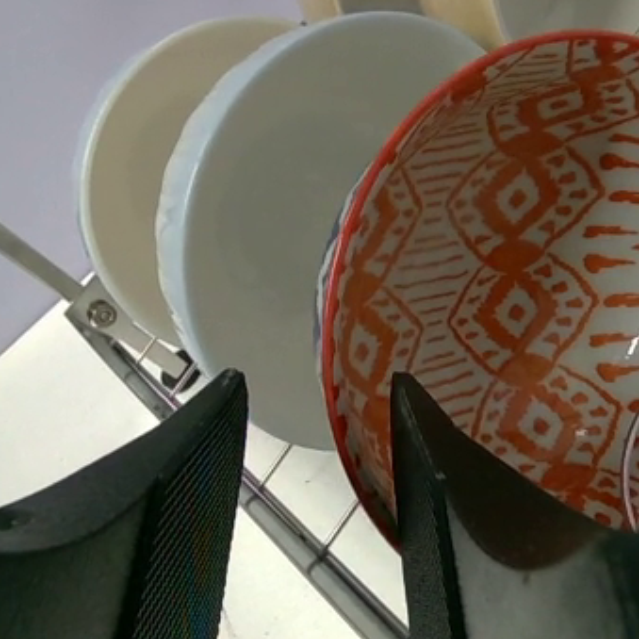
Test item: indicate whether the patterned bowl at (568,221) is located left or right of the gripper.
Looks like right.
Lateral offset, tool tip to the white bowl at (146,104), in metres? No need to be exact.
From here, 0.06 metres left.
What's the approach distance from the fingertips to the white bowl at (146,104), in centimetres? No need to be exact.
12 centimetres forward.
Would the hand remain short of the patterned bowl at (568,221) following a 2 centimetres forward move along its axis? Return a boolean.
True
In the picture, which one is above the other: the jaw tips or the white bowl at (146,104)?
The white bowl at (146,104) appears above the jaw tips in the picture.
